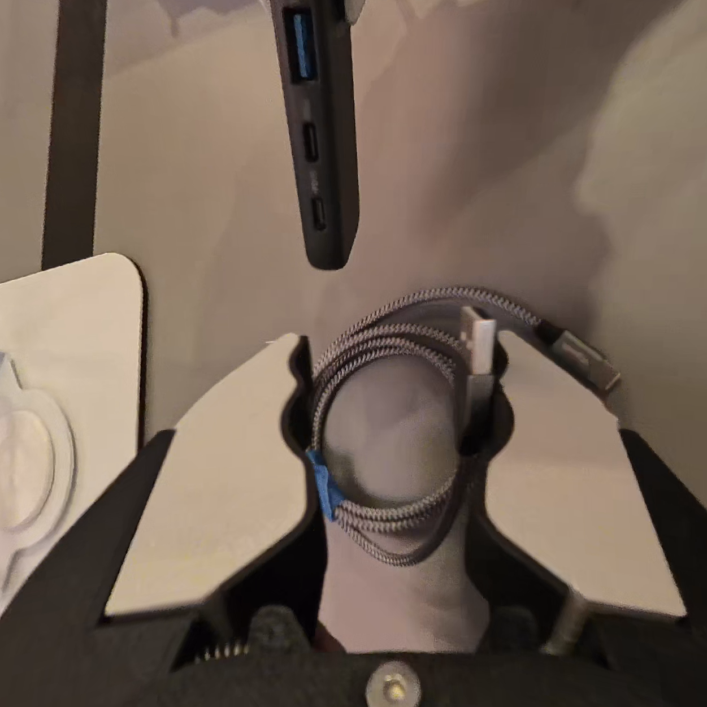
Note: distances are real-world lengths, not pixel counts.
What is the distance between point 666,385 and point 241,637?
5.27 inches

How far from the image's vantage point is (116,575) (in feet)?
0.219

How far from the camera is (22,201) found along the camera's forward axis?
0.320 m

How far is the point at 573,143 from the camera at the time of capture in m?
0.156

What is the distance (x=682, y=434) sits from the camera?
0.414 ft

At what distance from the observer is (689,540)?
0.063m

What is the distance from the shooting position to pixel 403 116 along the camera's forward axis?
0.191m

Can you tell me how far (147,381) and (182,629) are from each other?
20.0 centimetres

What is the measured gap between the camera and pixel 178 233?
24.5cm

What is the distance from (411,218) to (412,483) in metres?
0.103

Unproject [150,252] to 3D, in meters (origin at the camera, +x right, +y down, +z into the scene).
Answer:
(-0.103, -0.051, 0.254)

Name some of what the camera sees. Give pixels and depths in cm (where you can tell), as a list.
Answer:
- coiled grey braided usb cable (383,513)
- hub (319,96): 10.5 cm

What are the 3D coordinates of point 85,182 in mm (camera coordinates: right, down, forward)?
(-153, -98, 290)

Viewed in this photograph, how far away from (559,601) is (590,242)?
0.126m

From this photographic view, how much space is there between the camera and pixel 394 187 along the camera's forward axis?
18.8cm
